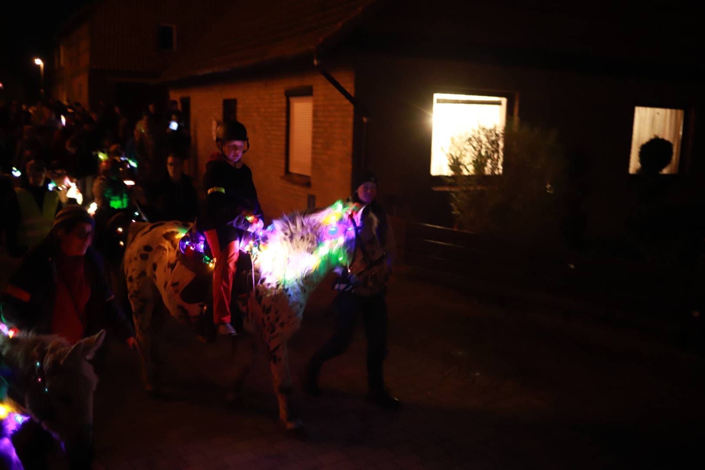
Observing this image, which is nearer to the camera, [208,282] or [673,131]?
[208,282]

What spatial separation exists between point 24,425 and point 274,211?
12.1 meters

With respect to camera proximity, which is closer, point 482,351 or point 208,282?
point 208,282

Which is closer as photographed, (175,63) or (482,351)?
(482,351)

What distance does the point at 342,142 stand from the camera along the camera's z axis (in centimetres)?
1161

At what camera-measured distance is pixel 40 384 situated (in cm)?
281

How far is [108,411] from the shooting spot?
5.38 metres

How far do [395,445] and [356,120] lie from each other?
734 centimetres

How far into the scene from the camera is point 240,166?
5.13 m

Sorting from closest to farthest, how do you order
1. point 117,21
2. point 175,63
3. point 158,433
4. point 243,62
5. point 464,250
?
point 158,433 → point 464,250 → point 243,62 → point 175,63 → point 117,21

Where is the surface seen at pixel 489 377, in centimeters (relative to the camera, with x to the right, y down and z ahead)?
(140, 146, 632)

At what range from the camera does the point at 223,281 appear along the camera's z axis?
4879 millimetres

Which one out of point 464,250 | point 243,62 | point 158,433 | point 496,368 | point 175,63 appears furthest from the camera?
point 175,63

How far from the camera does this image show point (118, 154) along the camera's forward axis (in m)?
8.81

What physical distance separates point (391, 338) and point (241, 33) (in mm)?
13299

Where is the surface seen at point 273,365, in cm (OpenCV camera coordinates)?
(-65, 107, 508)

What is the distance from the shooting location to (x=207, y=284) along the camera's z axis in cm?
515

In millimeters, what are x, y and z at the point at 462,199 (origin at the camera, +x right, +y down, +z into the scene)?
(1801, -579, 10086)

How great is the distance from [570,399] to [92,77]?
102 feet

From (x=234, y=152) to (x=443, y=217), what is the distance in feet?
25.1

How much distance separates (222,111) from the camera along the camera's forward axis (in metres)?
18.2

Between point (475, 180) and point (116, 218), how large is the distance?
5586mm

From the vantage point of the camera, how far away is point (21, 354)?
2.90m
